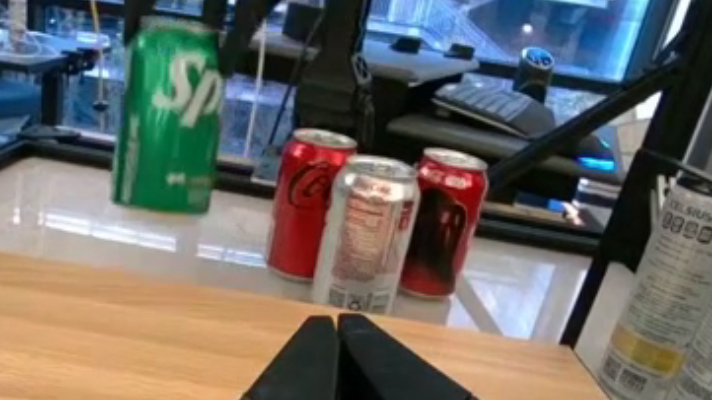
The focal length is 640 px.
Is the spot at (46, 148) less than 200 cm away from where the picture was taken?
yep

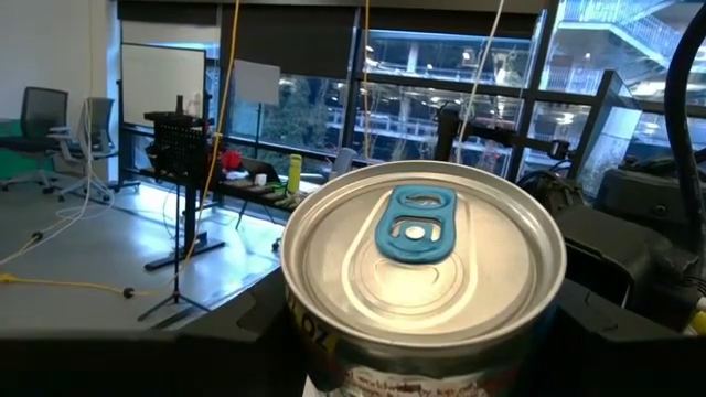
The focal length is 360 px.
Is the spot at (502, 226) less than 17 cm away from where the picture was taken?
yep

